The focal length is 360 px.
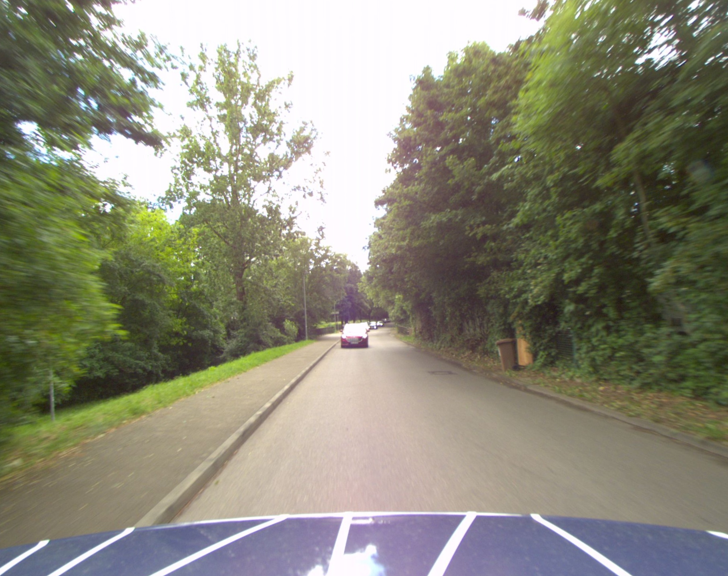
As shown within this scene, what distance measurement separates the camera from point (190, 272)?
32.4 m

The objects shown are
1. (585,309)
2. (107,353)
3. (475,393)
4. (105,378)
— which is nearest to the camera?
(107,353)

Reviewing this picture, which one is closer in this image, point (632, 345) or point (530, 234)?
point (632, 345)

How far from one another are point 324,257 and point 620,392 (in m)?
33.8

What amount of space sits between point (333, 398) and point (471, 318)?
8343mm

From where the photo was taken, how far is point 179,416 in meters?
6.26

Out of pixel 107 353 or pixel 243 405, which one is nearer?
pixel 107 353

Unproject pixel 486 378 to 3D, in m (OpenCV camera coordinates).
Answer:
(3.51, 2.64, 10.43)

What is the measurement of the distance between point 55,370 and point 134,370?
25.7m

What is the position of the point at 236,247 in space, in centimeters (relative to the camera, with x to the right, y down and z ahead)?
(-923, -281, 2622)

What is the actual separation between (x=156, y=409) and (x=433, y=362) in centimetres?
1078

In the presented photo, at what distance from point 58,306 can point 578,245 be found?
738 cm

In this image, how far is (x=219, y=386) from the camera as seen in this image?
370 inches

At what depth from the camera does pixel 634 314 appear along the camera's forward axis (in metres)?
6.54

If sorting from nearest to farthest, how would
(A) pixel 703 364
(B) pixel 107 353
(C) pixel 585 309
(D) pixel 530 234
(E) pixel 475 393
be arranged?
(B) pixel 107 353 < (A) pixel 703 364 < (C) pixel 585 309 < (E) pixel 475 393 < (D) pixel 530 234

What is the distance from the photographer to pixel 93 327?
2670 millimetres

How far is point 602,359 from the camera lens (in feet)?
23.2

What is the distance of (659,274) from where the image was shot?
5.78 m

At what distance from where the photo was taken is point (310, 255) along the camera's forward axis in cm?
3916

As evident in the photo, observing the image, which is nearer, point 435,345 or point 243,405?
point 243,405

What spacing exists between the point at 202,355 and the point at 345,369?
2971 centimetres

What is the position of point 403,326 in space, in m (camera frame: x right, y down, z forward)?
(4.32, 4.40, 40.61)

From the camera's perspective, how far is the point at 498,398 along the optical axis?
25.4 ft
